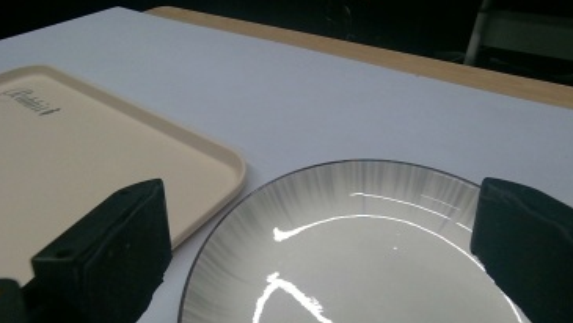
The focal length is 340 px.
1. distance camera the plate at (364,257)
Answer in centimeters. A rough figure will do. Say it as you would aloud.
twenty centimetres
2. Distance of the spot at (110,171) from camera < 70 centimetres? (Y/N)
Y
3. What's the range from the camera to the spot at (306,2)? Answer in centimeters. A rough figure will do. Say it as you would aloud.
one hundred seventy-one centimetres
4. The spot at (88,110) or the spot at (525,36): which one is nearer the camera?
the spot at (88,110)
